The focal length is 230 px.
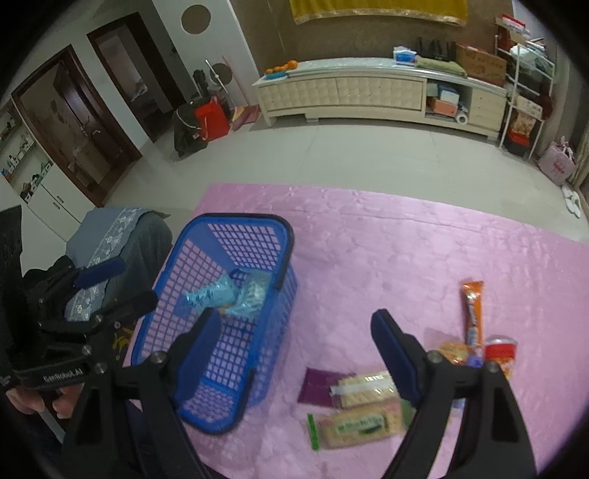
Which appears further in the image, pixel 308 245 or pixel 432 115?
pixel 432 115

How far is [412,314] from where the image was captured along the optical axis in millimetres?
277

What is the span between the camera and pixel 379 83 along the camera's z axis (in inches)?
38.02

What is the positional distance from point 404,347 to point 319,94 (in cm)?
147.2

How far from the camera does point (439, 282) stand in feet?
0.94

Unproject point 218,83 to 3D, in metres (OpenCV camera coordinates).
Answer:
(-0.629, -1.350, 1.384)

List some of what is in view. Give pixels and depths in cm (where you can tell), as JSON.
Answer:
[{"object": "long orange packet", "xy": [472, 308], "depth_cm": 24.4}, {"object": "purple packet", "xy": [318, 385], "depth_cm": 25.6}, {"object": "red packet", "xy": [501, 352]}, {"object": "pink tablecloth", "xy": [405, 250], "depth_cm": 32.9}, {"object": "small orange packet", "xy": [454, 352], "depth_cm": 22.1}]

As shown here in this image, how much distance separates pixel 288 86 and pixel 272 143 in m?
0.41

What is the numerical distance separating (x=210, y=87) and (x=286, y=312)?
191.9 cm

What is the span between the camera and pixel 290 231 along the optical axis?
0.25 metres

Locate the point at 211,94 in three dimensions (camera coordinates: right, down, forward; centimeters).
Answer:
(-66.7, -122.8, 137.7)

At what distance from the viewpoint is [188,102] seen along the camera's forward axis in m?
1.35

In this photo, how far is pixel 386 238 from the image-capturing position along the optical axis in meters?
0.35

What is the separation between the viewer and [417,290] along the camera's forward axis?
11.51 inches

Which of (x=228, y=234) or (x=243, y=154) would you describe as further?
(x=243, y=154)

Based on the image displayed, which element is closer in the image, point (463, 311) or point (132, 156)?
point (463, 311)

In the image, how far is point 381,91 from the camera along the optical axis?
100.2 cm

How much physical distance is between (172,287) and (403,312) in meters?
0.33
